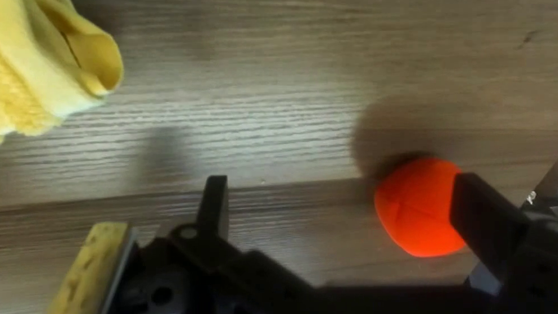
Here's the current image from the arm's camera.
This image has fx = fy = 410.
Question: Distance of point (x=81, y=142) from camera < 20 inches? (yes/no)
Answer: Yes.

Question: How do point (x=25, y=4) and point (x=417, y=231) compare, which is closer to the camera?
Answer: Point (x=25, y=4).

Question: Could you work out the distance between point (x=463, y=6) and point (x=25, y=4) in inches? Roughly is fine.
Answer: 6 inches.

Question: What's the distance to point (x=463, y=6) from the camera position in inches? Roughly is fine.
Answer: 6 inches.

Question: Need to know the nearer one: point (x=201, y=214) or point (x=136, y=210).
Answer: Point (x=201, y=214).

Question: Find the depth of point (x=117, y=189). [inches] Roughly is fine.
Answer: 8 inches.

